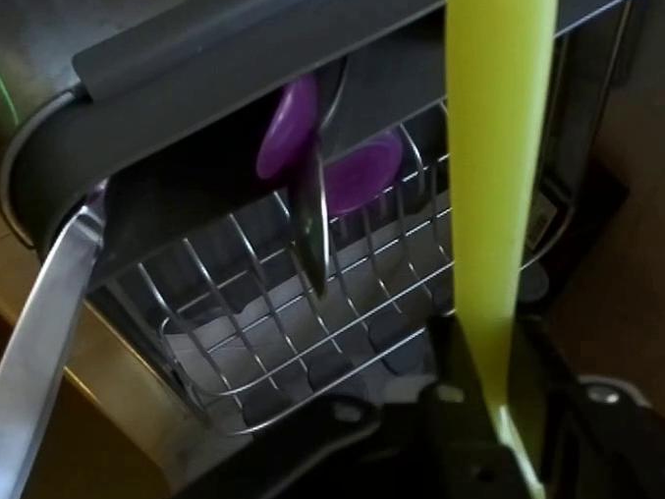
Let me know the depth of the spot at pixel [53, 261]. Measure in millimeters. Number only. 239
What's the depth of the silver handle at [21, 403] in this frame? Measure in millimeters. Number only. 227
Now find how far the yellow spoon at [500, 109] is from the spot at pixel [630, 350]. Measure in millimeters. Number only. 809
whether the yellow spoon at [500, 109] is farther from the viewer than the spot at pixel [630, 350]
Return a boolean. false
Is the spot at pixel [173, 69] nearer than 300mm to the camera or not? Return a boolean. true
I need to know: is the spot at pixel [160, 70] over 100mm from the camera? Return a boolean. true
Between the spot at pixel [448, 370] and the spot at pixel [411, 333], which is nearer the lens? spot at pixel [448, 370]
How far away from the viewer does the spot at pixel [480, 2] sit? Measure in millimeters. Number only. 119
